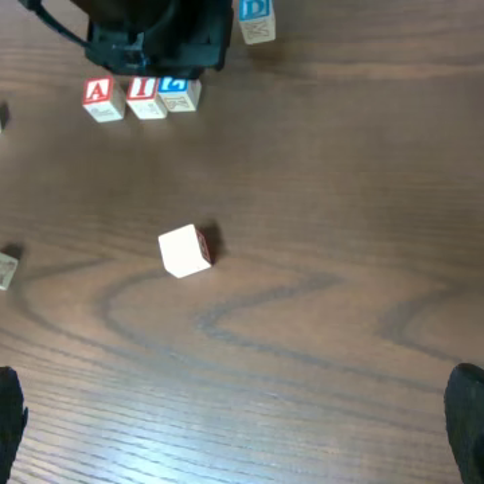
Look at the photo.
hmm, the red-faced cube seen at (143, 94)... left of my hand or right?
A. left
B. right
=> A
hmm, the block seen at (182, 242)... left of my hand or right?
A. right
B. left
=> B
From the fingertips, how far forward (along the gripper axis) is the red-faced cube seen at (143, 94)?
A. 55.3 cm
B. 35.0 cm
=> B
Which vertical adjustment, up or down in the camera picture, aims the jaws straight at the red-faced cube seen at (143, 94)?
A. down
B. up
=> B
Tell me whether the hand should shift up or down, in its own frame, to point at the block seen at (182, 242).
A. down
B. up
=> A
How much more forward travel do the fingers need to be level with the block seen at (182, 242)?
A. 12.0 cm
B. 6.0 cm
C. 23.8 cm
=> C
